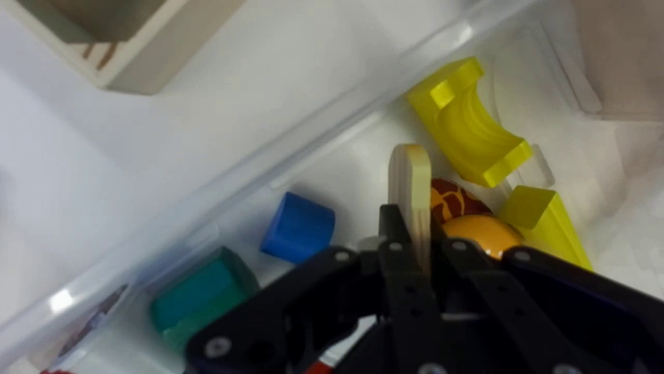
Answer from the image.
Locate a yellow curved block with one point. 456,129
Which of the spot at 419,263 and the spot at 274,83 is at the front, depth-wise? The spot at 419,263
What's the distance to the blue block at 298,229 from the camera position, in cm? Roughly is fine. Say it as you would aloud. Eighteen centimetres
